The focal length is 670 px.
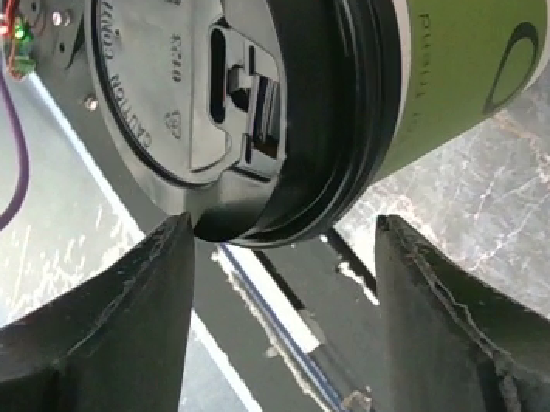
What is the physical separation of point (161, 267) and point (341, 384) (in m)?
0.22

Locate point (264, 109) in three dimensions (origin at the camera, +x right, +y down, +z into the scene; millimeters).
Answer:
(-2, -18, 122)

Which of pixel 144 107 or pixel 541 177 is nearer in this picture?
pixel 144 107

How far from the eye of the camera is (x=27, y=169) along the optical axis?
468mm

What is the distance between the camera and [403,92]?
12.8cm

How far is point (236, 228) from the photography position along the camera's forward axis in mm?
137

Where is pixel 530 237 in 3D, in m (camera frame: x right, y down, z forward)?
(0.087, 0.011, 0.226)

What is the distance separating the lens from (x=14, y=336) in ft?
0.28

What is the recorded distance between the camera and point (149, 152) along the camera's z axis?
152mm

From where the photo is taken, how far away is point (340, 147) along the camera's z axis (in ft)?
0.41

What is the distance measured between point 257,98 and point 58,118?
1.188 feet

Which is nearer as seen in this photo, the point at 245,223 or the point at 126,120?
the point at 245,223

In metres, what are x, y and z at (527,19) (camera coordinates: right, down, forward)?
(0.066, -0.049, 0.170)

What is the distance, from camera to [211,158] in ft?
0.45

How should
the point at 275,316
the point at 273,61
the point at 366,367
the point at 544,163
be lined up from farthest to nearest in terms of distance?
the point at 275,316
the point at 366,367
the point at 544,163
the point at 273,61

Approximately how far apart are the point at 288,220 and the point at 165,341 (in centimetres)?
3.7

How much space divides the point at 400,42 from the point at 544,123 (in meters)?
0.11

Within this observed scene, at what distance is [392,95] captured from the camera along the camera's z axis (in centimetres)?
12.5

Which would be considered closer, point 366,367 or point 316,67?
point 316,67

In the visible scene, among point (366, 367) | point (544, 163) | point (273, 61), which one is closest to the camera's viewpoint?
point (273, 61)

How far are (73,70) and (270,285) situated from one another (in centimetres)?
19.1

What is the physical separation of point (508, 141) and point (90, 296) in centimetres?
16.6

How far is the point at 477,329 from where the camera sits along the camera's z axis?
8.5 cm
